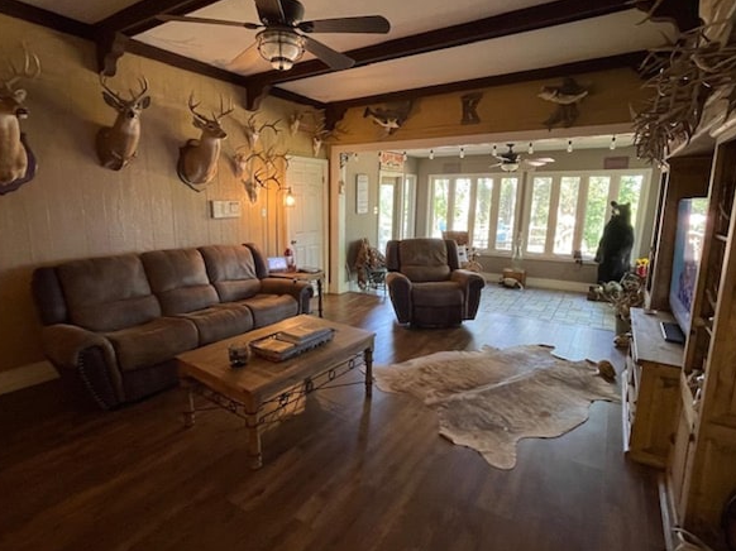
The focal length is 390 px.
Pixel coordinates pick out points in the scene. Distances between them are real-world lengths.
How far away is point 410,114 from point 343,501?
4430 millimetres

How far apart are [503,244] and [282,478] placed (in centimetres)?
675

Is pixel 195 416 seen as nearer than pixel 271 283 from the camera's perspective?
Yes

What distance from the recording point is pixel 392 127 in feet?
16.6

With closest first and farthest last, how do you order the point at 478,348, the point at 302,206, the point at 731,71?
the point at 731,71, the point at 478,348, the point at 302,206

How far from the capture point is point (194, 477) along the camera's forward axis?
82.6 inches

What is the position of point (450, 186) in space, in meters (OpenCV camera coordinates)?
(1.77, -1.91, 8.29)

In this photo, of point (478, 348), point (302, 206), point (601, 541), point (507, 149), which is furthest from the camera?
point (507, 149)

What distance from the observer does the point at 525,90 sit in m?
4.20

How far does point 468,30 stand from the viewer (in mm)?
3006

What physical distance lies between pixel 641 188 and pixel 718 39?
597cm

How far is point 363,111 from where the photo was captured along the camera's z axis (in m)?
5.40

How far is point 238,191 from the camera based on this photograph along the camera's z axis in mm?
4591

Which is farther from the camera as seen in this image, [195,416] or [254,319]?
[254,319]

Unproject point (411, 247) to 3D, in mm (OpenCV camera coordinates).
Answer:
(580, -382, 5161)

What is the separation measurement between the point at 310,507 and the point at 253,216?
3.65m

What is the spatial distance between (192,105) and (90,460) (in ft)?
10.7

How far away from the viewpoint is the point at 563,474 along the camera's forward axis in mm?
2177

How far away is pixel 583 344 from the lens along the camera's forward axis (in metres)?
4.17

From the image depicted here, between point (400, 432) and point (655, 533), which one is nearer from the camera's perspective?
point (655, 533)

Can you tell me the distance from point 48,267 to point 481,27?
379cm

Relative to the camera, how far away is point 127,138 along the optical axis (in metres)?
3.29

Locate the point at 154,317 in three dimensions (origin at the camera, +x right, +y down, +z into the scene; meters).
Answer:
(-1.84, 0.36, 3.34)
